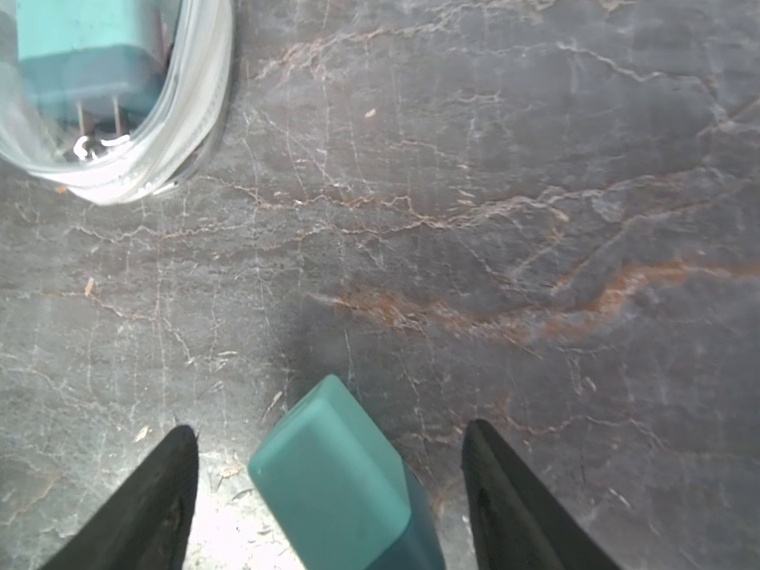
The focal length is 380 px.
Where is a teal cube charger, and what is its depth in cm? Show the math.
Pixel: (91, 58)
Edges: (17, 37), (161, 30)
Size in pixels = sqrt((161 - 17)^2 + (37 - 30)^2) = 144 px
Actual size ≈ 4.6 cm
Distance from the camera = focal length * actual size / size in pixels = 380 * 4.6 / 144 = 12.1 cm
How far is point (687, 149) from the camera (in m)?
0.129
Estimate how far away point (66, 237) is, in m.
0.148
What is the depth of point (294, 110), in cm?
14.5
